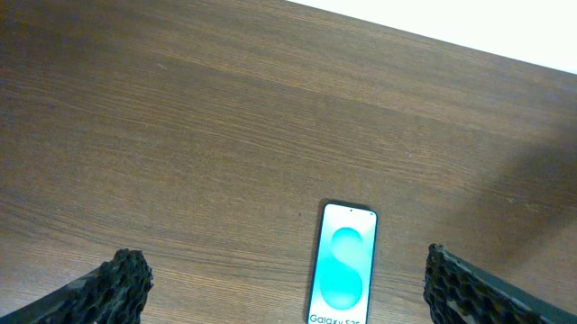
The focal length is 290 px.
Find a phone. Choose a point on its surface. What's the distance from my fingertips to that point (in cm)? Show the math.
Where the fingertips would meet: at (286, 265), depth ≈ 9.5 cm
Phone: at (345, 250), depth ≈ 38.2 cm
Forward = object depth − fingertip depth = 38.2 − 9.5 = 28.7 cm
Right of the fingertips ≈ 7.5 cm
Down from the fingertips ≈ 8.2 cm
Straight-line distance = √(forward² + right² + down²) = √(28.7² + 7.5² + 8.2²) = 30.8 cm
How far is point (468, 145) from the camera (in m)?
0.450
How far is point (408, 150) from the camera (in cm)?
43.6
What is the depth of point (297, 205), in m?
0.397
